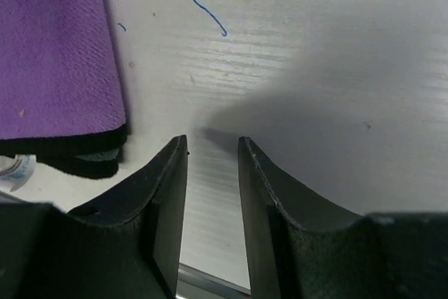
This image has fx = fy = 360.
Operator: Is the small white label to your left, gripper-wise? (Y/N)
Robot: Y
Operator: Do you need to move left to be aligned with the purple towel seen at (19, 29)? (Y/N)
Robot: Y
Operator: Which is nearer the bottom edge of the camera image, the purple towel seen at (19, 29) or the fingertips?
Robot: the fingertips
